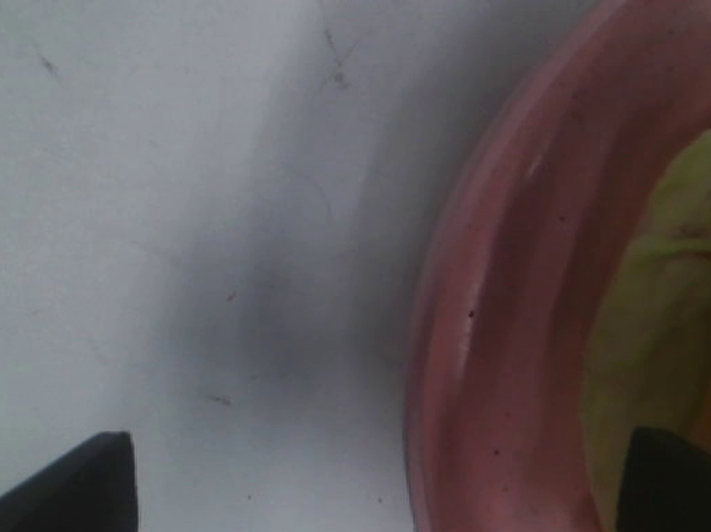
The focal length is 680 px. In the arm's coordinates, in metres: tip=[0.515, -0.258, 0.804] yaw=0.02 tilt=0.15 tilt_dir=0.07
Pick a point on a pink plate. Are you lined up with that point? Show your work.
Pink plate: at (549, 199)
Spot straight below the gripper: (345, 362)
Gap right in the picture: about 0.049 m
Gap up in the picture: about 0.039 m
Picture right, in the arm's axes = (cos(yaw), sin(yaw)) = (cos(0.02), sin(0.02)) = (1.000, 0.020)
Picture up, in the arm's axes = (-sin(yaw), cos(yaw)) = (-0.020, 1.000)
Move = gap right * picture right + gap up * picture up = 0.049 * (1.000, 0.020) + 0.039 * (-0.020, 1.000) = (0.048, 0.040) m
New position = tip + move = (0.515, -0.258) + (0.048, 0.040) = (0.563, -0.218) m
Distance to move = sqrt(0.048^2 + 0.040^2) = 0.062 m
Lined up (within 0.02 m)? 0.062 >= 0.02, so no
